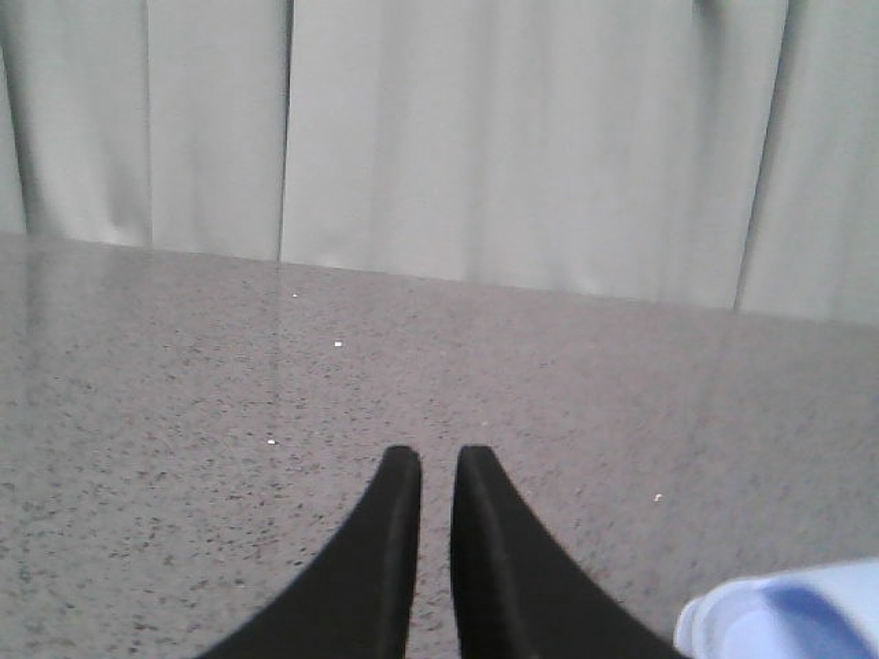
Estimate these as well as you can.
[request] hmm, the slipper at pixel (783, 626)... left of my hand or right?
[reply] Right
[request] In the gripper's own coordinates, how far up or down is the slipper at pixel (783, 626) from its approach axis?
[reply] Down by 11.0 centimeters
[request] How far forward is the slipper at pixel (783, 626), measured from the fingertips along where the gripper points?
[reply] Around 7.7 centimeters
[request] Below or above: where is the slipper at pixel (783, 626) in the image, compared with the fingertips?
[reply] Below
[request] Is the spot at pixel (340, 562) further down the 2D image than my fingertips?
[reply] Yes
